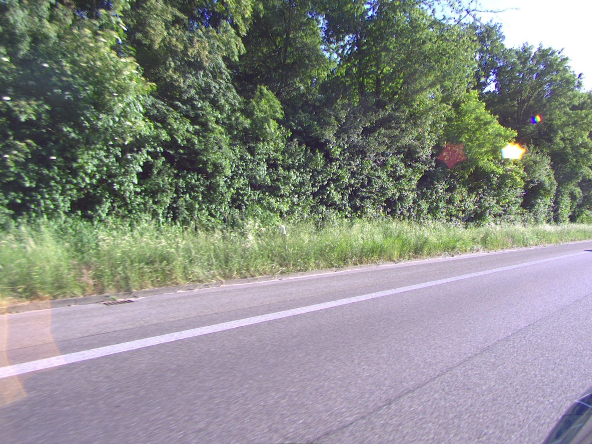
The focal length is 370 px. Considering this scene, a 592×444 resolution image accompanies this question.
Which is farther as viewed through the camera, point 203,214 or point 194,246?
point 203,214

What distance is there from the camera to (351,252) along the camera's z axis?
11.6 metres

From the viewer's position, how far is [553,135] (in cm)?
4624

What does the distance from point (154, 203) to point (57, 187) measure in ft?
9.06

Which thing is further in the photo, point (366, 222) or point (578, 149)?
point (578, 149)

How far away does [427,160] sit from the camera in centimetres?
2180

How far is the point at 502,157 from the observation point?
27.8m

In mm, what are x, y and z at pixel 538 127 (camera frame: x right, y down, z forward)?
(26065, -9776, 39619)

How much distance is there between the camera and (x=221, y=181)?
41.4 ft

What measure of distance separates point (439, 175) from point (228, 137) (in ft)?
46.9

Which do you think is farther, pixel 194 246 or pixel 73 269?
pixel 194 246

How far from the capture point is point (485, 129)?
78.9 ft

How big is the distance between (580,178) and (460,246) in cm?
3759

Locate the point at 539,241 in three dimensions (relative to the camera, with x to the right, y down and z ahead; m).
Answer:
(15.45, 1.20, 23.50)

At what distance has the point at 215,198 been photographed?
12.9 m

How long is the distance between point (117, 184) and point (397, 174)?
13800 mm

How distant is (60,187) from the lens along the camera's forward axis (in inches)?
378

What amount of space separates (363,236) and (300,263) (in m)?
4.25

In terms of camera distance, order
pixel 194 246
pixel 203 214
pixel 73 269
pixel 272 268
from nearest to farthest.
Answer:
pixel 73 269 < pixel 194 246 < pixel 272 268 < pixel 203 214

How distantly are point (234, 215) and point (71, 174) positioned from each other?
17.0ft

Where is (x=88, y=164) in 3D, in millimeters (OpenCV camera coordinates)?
(-5568, -1483, 9765)

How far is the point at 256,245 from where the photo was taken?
376 inches

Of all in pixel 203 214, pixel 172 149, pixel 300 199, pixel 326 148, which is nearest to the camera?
pixel 172 149
